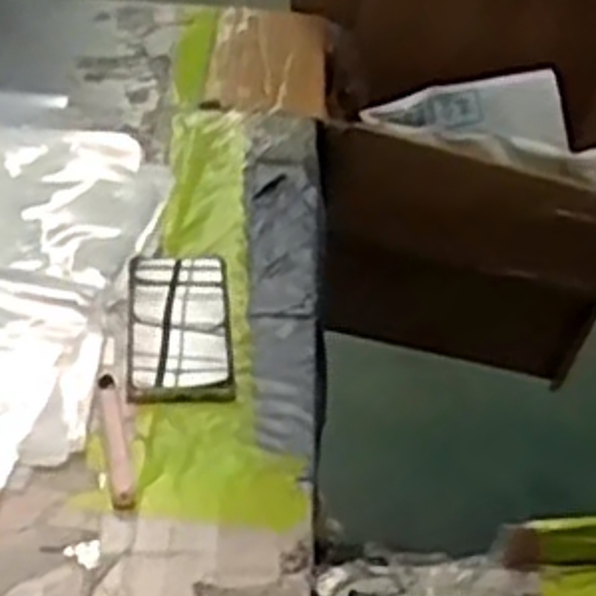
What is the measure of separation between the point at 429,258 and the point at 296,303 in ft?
1.18

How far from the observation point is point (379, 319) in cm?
132.3

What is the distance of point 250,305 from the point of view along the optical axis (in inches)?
36.58

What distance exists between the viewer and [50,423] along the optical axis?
31.74 inches

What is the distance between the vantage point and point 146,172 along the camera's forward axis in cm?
105.7

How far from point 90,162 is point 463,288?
0.43m

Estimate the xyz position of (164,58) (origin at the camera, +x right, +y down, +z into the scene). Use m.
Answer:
(-0.136, -0.243, 1.238)

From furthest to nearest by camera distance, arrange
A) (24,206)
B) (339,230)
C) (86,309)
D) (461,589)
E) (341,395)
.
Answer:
(341,395), (339,230), (24,206), (86,309), (461,589)

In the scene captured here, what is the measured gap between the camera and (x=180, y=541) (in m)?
0.74

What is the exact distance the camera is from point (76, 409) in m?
0.82

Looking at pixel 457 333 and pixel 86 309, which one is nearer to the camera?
pixel 86 309

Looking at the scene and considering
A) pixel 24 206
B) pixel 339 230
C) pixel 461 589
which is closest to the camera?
pixel 461 589

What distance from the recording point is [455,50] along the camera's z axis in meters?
1.30

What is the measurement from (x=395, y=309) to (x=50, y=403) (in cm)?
56.6

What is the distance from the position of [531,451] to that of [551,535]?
1.13 meters

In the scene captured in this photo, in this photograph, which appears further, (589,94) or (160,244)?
(589,94)

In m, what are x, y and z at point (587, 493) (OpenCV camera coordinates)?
(0.455, 0.306, 1.831)

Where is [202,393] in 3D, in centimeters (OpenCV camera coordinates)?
(-6.8, 6.8, 83.9)

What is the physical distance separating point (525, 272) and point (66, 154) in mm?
490

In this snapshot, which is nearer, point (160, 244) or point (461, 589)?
point (461, 589)

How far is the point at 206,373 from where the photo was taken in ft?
2.79

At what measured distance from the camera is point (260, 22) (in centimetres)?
127.6

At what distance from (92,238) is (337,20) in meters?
0.47
